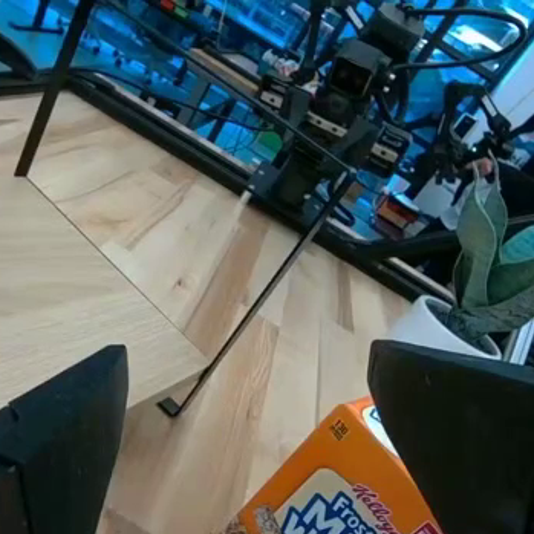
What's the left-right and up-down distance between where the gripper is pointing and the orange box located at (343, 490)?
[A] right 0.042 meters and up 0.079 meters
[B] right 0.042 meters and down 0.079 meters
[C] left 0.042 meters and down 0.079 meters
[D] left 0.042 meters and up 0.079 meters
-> B
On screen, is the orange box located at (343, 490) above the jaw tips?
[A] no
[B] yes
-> A
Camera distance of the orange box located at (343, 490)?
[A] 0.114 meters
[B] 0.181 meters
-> B
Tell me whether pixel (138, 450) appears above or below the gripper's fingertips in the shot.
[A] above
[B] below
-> B
